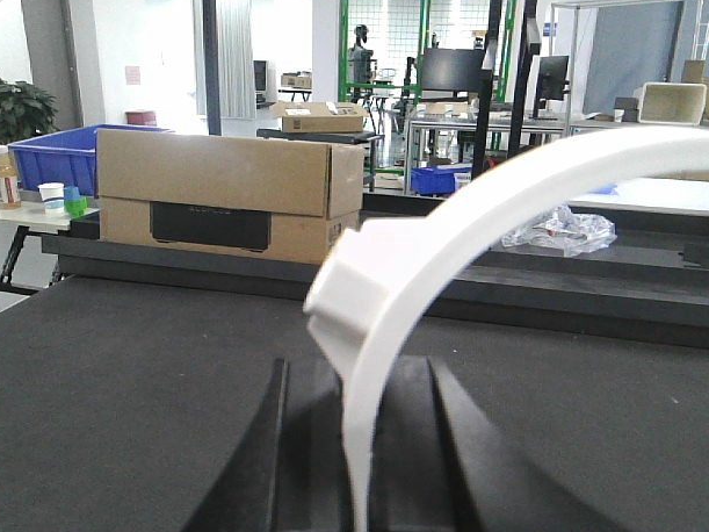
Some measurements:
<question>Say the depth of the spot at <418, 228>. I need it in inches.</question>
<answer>3.7 inches</answer>
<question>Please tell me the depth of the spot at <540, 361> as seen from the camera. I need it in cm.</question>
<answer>85.7 centimeters</answer>
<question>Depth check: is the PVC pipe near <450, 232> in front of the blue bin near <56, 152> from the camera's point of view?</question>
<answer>yes</answer>
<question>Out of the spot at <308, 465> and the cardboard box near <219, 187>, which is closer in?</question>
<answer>the spot at <308, 465></answer>
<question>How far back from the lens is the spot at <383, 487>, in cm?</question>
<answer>7.9 centimeters</answer>
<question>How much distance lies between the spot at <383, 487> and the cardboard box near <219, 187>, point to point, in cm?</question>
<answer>100.1 centimeters</answer>
